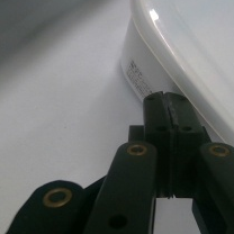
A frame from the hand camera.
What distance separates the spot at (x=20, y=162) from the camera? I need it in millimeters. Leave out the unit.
131
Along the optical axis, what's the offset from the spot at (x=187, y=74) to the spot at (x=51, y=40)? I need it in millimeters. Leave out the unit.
49
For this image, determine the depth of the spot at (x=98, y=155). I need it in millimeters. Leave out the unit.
137
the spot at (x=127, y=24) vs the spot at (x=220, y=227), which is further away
spot at (x=127, y=24)
